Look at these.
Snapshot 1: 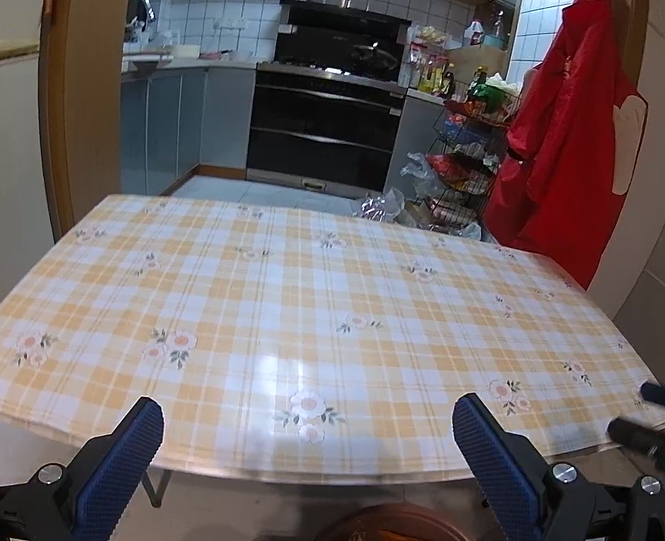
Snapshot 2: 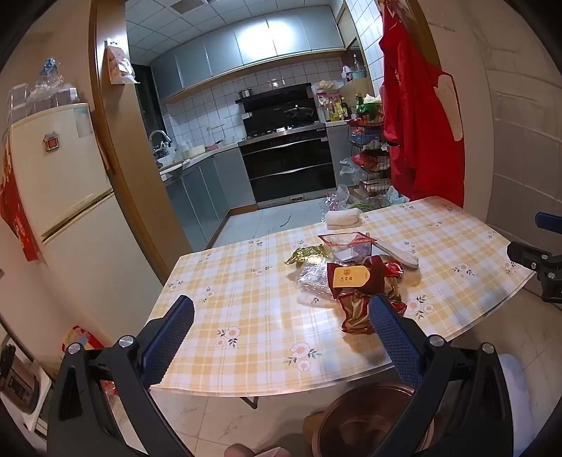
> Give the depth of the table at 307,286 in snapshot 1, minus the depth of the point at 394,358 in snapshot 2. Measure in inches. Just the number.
18.9
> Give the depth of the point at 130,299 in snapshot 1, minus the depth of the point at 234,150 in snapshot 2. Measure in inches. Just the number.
-65.6
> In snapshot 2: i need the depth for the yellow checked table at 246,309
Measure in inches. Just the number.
20.9
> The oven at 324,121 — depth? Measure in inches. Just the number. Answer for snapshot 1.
82.2
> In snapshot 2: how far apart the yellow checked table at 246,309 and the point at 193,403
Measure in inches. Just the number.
26.4
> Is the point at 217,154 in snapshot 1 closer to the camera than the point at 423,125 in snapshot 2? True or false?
False
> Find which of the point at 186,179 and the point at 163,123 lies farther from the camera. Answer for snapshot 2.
point at 163,123
